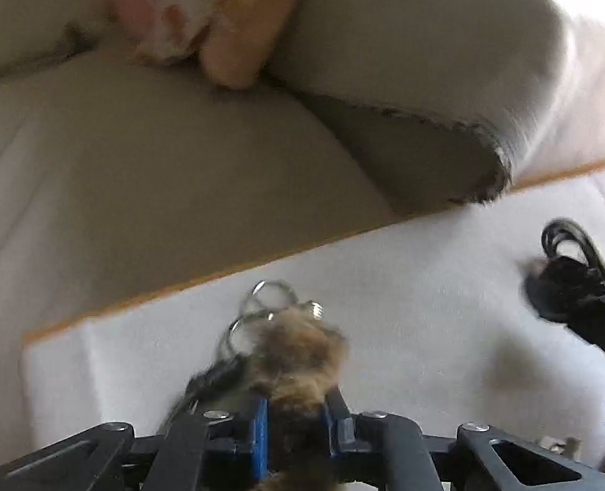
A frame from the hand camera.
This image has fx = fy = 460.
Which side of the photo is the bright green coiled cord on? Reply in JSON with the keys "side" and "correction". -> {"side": "right", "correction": "The coiled cord is black, not bright green."}
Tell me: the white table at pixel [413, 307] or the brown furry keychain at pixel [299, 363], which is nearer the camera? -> The brown furry keychain.
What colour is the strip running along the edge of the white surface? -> The strip along the edge is orange-brown.
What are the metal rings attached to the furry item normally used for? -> Metal rings like these are normally used for holding keys or attaching a charm to something.
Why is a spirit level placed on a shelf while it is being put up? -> It shows whether the shelf is horizontal by the position of a bubble in liquid.
